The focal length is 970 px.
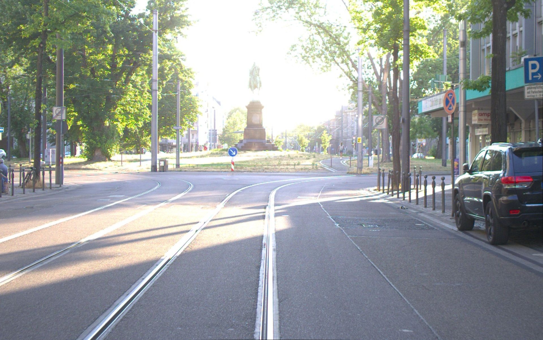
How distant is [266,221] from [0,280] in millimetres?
10430

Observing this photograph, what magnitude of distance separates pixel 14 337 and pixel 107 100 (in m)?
71.6

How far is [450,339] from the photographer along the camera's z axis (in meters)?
8.13

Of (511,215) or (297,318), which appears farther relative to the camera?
(511,215)

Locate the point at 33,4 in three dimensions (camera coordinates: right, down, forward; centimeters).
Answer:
(-1770, -1199, 7253)

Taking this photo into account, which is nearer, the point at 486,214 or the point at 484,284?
the point at 484,284

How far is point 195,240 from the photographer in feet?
55.7

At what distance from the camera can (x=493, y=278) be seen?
1232 centimetres

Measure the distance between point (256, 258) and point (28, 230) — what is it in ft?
20.3

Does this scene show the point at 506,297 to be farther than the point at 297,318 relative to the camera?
Yes

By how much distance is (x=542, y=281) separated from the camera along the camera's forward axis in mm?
12201

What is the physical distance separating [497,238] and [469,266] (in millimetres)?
3676

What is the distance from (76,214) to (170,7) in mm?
54356

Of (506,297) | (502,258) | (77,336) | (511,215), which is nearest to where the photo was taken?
(77,336)

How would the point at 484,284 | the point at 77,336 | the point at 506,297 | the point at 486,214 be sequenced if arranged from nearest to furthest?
the point at 77,336 → the point at 506,297 → the point at 484,284 → the point at 486,214

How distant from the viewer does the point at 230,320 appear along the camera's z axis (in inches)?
354

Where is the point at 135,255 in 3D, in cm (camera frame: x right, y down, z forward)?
(-197, 131, 1426)

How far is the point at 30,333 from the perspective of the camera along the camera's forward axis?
26.8ft

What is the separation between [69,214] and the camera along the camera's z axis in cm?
2314

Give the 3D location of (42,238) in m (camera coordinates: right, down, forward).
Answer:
(-3.97, 1.25, 16.96)

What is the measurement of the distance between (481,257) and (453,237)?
3508mm

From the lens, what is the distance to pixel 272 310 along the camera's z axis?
32.1 feet

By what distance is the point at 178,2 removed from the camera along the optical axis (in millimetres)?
75281
